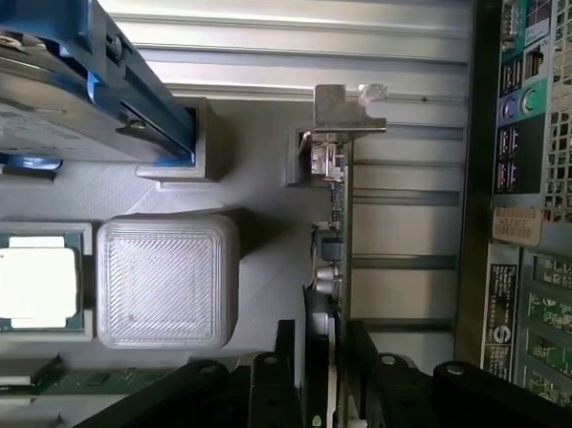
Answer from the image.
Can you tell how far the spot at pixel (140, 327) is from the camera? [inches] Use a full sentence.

From the viewpoint of this photo, the spot at pixel (140, 327) is 3.0 in away.

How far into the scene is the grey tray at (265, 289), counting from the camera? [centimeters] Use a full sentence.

The grey tray at (265, 289) appears at a camera distance of 21.8 cm.

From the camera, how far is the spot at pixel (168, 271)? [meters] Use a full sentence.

From the lens, the spot at pixel (168, 271) is about 0.077 m away.

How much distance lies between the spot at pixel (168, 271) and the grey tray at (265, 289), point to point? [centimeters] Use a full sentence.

The Euclidean distance from the spot at pixel (168, 271) to the grey tray at (265, 289) measures 14.5 cm.

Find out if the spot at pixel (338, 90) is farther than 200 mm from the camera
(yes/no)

No

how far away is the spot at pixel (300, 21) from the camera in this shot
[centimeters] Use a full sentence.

The distance from the camera to the spot at pixel (300, 21) is 22.1 cm.

